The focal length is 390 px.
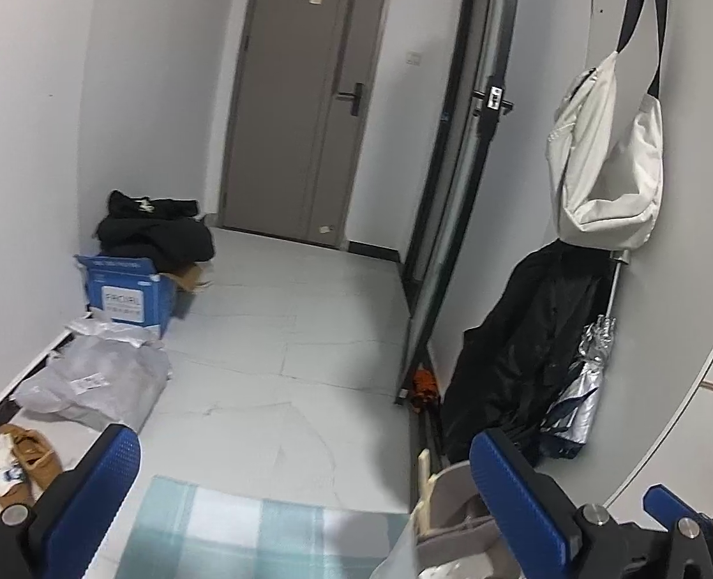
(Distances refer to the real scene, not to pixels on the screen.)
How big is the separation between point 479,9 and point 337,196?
147.7cm

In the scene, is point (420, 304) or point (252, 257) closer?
point (420, 304)

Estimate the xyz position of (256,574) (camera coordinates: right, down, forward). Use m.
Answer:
(-0.089, 0.276, 0.299)

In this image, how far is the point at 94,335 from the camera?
1.018 m

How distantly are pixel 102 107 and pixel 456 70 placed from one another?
1.770 m

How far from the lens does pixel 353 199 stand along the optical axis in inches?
97.75

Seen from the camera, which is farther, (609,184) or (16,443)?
(16,443)

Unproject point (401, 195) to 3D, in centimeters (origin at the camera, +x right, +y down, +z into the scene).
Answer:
(29.3, -60.1, 245.9)

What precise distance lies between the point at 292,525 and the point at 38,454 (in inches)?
28.06

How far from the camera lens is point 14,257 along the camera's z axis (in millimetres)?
727

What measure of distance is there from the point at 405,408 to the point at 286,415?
406mm

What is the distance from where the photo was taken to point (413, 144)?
2327 millimetres

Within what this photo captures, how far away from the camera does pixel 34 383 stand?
71.3 cm

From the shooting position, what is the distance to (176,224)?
1.174 meters

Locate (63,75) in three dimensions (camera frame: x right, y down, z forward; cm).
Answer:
(-78.1, -63.5, 75.1)

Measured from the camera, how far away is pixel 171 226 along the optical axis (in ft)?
3.749

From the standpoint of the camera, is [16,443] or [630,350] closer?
[630,350]

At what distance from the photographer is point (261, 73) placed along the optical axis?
214.5 centimetres

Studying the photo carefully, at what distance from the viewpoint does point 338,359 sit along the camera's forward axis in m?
1.440

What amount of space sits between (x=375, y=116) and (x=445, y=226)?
3.520 ft

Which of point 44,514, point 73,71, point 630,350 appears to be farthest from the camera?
point 73,71

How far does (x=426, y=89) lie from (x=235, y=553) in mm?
2461

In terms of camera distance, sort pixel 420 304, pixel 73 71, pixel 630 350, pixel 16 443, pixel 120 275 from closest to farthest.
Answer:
pixel 630 350 → pixel 16 443 → pixel 73 71 → pixel 120 275 → pixel 420 304
